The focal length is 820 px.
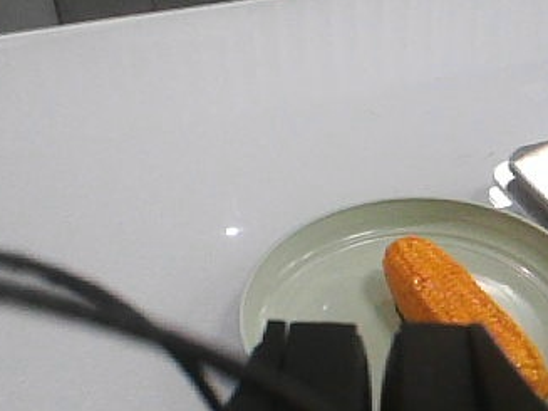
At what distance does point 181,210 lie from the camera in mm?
588

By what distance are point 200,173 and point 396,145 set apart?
15.2 centimetres

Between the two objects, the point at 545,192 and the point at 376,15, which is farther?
the point at 376,15

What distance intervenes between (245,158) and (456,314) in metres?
0.28

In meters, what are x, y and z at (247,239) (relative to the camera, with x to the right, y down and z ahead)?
(-0.017, 0.022, 0.553)

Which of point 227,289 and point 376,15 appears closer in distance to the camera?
point 227,289

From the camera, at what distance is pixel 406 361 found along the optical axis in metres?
0.10

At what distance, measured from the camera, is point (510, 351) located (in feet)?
1.25

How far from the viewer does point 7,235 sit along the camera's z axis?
58.3cm

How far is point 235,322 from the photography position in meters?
0.49

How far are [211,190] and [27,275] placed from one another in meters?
0.17

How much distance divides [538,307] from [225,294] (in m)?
0.19

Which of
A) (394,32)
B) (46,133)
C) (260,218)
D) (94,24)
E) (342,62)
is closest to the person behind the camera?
(260,218)

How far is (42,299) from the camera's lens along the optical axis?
293 millimetres

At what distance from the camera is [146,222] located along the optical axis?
581 millimetres

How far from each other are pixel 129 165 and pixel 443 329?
21.81 inches

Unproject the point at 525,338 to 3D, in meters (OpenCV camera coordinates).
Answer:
(0.122, 0.065, 0.391)

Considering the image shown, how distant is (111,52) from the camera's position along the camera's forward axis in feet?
2.72

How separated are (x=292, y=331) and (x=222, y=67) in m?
0.69

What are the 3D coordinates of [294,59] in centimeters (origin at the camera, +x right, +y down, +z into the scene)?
(1.9, -13.9, 78.7)

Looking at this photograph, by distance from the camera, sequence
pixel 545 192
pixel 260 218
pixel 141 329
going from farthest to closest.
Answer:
pixel 260 218 > pixel 545 192 > pixel 141 329

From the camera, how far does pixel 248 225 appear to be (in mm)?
565
